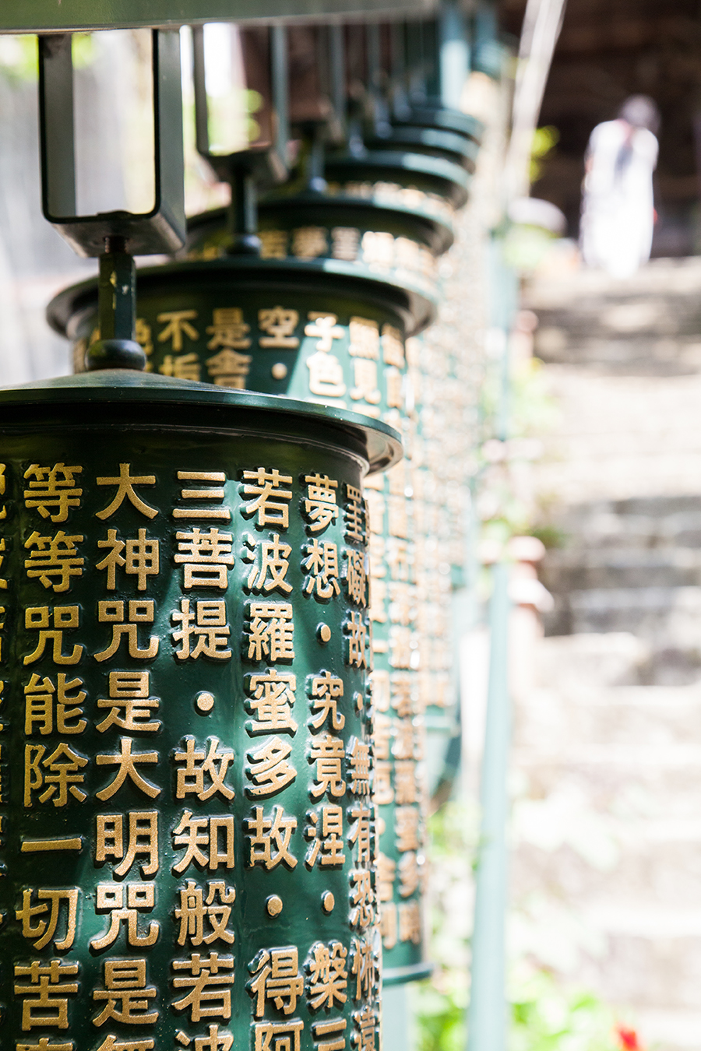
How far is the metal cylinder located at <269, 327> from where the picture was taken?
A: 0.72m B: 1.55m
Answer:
B
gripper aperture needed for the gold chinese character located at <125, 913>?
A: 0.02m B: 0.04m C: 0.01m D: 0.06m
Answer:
B
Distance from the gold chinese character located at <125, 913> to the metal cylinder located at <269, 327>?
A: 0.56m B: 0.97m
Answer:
A
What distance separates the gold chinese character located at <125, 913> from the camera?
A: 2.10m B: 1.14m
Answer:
B
